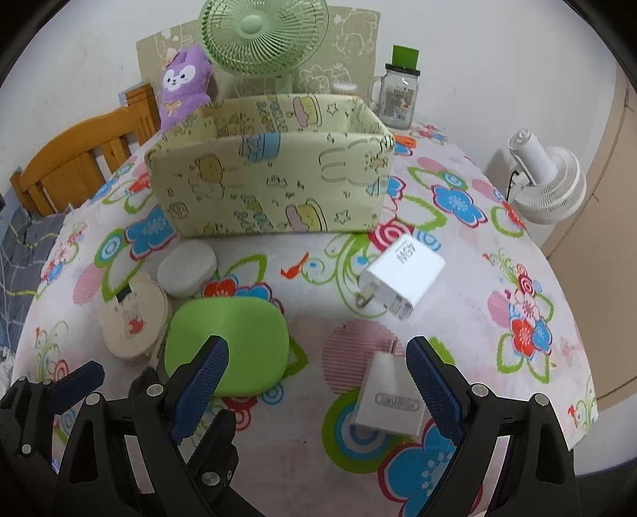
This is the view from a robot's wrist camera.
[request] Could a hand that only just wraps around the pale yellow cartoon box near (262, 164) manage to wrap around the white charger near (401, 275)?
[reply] yes
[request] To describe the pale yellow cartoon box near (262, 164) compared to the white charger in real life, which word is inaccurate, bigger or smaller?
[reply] smaller
